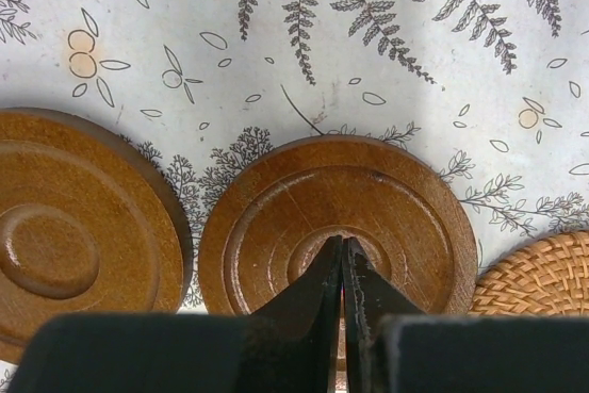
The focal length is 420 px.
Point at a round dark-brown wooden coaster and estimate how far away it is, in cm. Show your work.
Location: (315, 190)
Edge pixels: (205, 225), (468, 223)
Size in the image = √((468 - 205)² + (225 - 223)²) = 263 px
True size ≈ 9.8 cm
Distance = focal length · true size / size in the image = 420 · 9.8 / 263 = 15.7 cm
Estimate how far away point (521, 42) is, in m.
0.147
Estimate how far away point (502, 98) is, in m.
0.153
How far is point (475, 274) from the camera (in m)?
0.164
